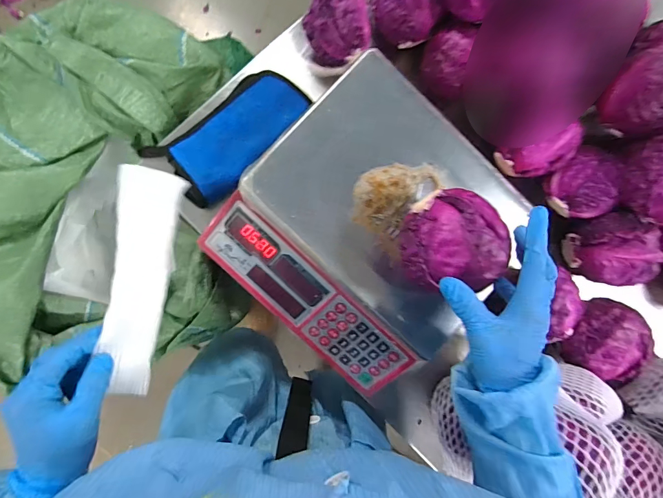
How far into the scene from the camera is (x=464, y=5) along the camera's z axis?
1.491ft

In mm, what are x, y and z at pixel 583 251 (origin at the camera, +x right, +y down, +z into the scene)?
(338, 4, 515)

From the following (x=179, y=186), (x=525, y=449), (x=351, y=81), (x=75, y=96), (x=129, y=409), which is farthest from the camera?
(x=129, y=409)

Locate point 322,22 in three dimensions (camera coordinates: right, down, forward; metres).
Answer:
(-0.011, -0.279, 0.474)

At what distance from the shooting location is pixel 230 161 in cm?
50.0

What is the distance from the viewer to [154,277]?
1.250ft

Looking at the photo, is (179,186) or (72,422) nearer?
(72,422)

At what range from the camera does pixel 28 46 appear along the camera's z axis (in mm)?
567

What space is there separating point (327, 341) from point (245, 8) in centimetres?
123.9

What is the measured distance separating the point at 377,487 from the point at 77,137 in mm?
662

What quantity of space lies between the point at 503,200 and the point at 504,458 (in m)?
0.27

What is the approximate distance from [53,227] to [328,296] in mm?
436

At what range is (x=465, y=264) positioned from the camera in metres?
0.34

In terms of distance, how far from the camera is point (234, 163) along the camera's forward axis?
50.0 centimetres

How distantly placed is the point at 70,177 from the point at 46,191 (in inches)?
1.59

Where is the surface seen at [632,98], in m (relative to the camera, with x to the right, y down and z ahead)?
(0.352, -0.176, 0.449)

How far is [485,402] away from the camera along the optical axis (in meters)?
0.32

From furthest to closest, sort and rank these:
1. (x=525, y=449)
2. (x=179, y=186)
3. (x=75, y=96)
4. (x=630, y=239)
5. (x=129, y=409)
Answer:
(x=129, y=409)
(x=75, y=96)
(x=630, y=239)
(x=179, y=186)
(x=525, y=449)

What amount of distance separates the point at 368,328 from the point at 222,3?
1.27 meters

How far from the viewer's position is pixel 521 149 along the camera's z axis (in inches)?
19.30

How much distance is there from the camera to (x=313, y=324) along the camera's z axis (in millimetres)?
486

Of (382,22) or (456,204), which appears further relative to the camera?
(382,22)

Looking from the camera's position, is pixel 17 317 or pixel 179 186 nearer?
pixel 179 186
